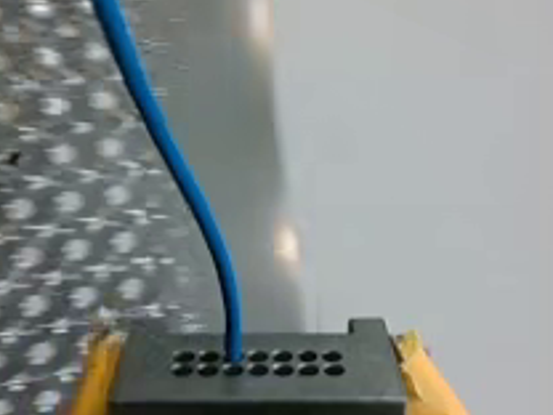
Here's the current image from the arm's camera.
What is the direct line distance between point (235, 3) and point (400, 179), in inches? Answer in a sentence.
Point (235, 3) and point (400, 179) sit about 4.4 in from each other.
Camera-to-point (463, 248) range, in inches? Answer in a sentence.
The depth of point (463, 248) is 15.3 in.
What's farther from the viewpoint: point (400, 179) or point (86, 179)? Answer in a sentence.
Between point (400, 179) and point (86, 179), the greater distance from the camera belongs to point (400, 179).
Would you say point (235, 3) lies more than 30 in from where the camera is?
No.
